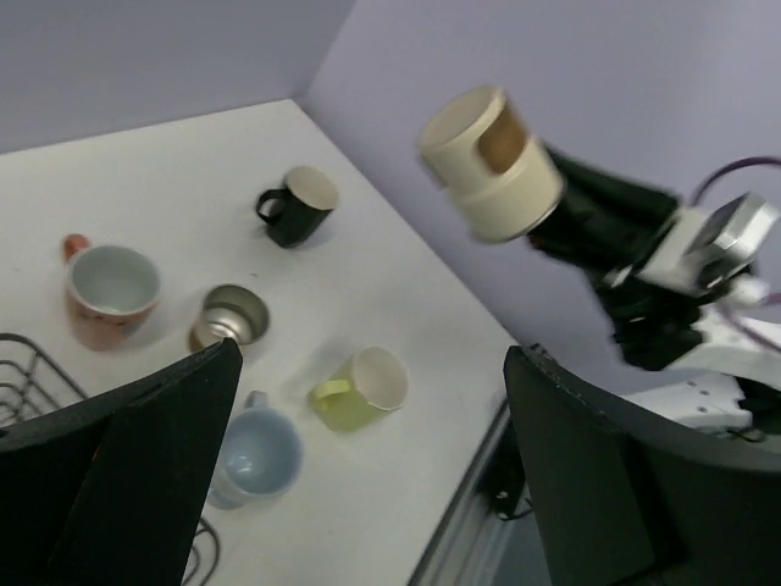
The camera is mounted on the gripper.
The brown cup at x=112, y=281 stays where it is. Does the light blue mug at x=261, y=452 need to be moved left or right to reach it? -> left
From what you can see on screen, is the brown cup up or down from the pale yellow mug at x=367, y=390? -> up
Which side of the pale yellow mug at x=367, y=390 is the brown cup on in the image, left or right? -> left
To reach the brown cup in this image, which way should the light blue mug at x=261, y=452 go vertically? -> up
Check this for me: is the pale yellow mug at x=367, y=390 wider than 30 millimetres? Return a boolean. -> true
